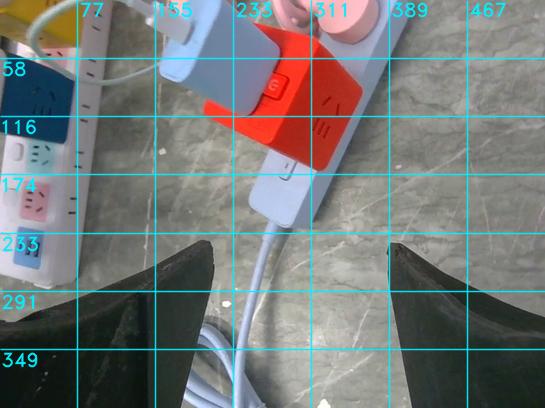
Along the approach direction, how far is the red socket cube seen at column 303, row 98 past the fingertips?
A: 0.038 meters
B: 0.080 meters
B
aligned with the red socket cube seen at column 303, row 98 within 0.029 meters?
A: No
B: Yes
B
